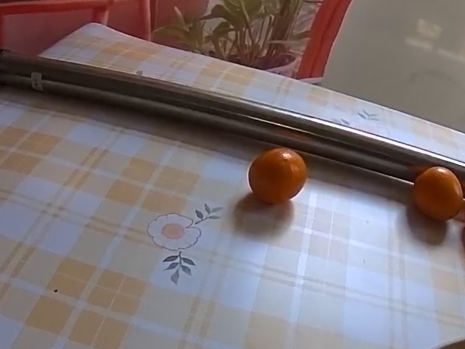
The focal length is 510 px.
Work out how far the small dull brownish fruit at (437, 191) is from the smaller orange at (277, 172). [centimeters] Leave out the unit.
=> 11.9
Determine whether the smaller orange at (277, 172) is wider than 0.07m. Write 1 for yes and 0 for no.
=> 0
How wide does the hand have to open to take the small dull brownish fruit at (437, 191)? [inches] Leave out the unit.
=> 1.6
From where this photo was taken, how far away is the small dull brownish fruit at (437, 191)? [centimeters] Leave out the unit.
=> 35.8
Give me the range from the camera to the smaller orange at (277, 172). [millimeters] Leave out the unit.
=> 318
